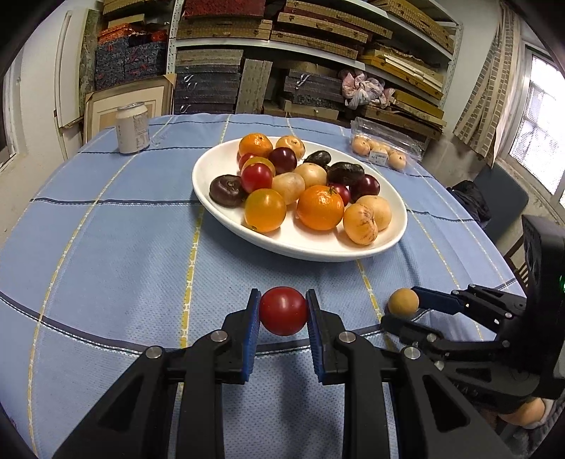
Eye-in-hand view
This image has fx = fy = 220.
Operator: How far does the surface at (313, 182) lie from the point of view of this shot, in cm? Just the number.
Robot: 23.7
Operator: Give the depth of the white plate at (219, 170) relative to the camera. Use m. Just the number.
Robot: 0.257
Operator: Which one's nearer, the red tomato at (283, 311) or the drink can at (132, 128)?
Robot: red tomato
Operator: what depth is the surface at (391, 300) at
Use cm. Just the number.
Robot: 16.9
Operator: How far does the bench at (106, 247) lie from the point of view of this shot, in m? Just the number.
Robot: 0.162
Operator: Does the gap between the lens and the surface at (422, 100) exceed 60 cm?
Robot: Yes.
